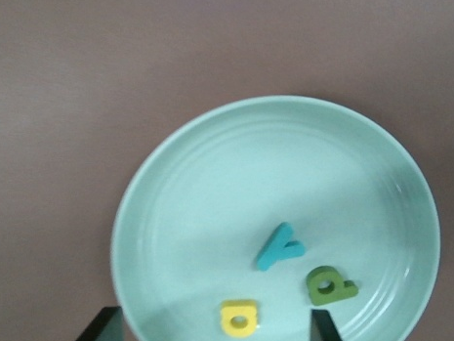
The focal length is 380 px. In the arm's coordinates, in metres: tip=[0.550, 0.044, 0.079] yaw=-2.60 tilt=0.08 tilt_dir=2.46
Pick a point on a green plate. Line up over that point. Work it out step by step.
Green plate: at (259, 163)
Going straight down, the gripper lands at: (222, 252)
Offset right in the image ≈ 0.024 m
Offset up in the image ≈ 0.059 m
Image right, in the arm's axes = (cos(yaw), sin(yaw)) = (cos(-2.60), sin(-2.60)) = (-0.857, -0.516)
Image up, in the arm's axes = (-sin(yaw), cos(yaw)) = (0.516, -0.857)
Move = offset right * image right + offset up * image up = 0.024 * (-0.857, -0.516) + 0.059 * (0.516, -0.857) = (0.010, -0.063) m
Goal = tip + move = (0.550, 0.044) + (0.010, -0.063) = (0.560, -0.019) m
Length of the move = sqrt(0.010^2 + (-0.063)^2) = 0.064 m
Already lined up (within 0.02 m)? 0.064 >= 0.02, so no
